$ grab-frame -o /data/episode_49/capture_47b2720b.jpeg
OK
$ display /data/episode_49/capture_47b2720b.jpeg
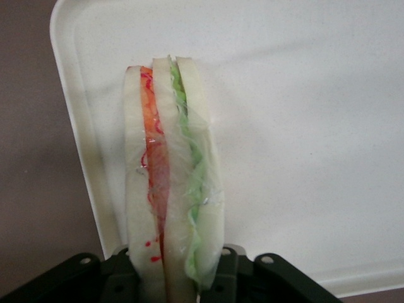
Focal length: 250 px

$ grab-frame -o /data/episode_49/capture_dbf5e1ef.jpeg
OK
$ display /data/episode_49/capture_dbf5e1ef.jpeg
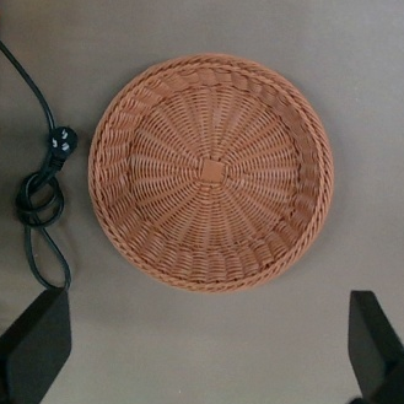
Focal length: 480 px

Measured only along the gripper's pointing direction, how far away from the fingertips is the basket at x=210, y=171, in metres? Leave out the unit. 0.439
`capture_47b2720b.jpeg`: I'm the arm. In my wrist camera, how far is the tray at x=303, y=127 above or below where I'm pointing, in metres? up by 0.068
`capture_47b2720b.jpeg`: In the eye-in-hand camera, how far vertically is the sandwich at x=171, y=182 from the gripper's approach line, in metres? up by 0.048
